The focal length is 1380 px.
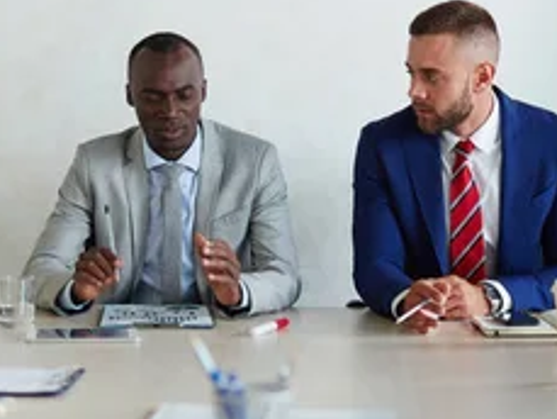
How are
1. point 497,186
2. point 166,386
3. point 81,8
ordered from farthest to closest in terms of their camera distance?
point 81,8, point 497,186, point 166,386

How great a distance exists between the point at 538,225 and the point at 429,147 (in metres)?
0.33

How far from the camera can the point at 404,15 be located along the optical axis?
430cm

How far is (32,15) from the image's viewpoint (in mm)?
4280

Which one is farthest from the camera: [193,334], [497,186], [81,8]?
[81,8]

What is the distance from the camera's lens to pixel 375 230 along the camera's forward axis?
344cm

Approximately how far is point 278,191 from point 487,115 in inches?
22.4

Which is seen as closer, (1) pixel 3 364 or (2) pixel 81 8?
(1) pixel 3 364

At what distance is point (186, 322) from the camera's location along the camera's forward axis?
2.87 metres

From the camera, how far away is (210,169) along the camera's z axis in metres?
3.57

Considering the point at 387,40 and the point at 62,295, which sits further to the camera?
the point at 387,40

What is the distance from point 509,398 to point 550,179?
132cm

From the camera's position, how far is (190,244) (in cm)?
358

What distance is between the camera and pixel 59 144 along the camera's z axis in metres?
4.33

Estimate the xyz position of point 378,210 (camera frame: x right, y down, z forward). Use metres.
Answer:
(0.25, 0.00, 3.45)

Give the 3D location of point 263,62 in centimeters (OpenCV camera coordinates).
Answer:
(-5, -46, 430)

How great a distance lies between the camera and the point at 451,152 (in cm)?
349

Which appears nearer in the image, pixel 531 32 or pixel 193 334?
pixel 193 334

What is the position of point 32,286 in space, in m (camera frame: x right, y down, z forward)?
(-0.52, 0.16, 2.95)

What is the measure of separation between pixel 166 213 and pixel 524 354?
1.23 m

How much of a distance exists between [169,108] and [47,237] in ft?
1.46

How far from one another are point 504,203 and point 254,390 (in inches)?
78.1

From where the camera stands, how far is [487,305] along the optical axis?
9.87 feet
